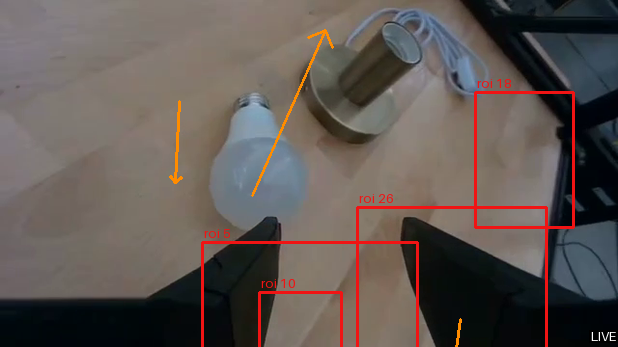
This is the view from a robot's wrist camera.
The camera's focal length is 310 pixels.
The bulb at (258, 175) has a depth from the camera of 16.3 centimetres.
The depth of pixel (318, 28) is 31.5 centimetres.
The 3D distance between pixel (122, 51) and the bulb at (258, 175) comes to 12.7 centimetres.
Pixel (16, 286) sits 13.2 centimetres from the camera.
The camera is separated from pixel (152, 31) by 21.4 centimetres.
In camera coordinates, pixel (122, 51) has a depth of 19.7 centimetres.
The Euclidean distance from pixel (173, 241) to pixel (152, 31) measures 14.7 centimetres.
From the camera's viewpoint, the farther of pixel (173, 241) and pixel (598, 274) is pixel (598, 274).
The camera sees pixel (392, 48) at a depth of 22.6 centimetres.
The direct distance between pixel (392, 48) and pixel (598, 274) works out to 51.3 centimetres.
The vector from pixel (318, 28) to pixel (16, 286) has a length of 30.0 centimetres.
